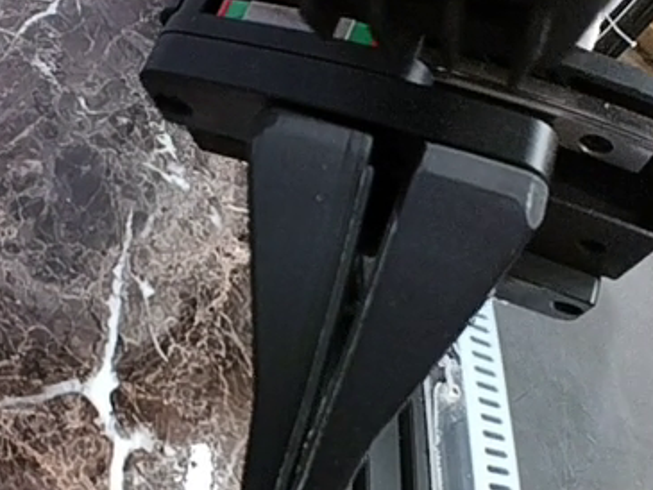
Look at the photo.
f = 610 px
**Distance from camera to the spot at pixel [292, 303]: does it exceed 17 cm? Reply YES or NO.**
NO.

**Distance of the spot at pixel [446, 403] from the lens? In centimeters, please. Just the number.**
33.0

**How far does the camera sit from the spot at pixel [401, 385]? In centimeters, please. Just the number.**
9.0

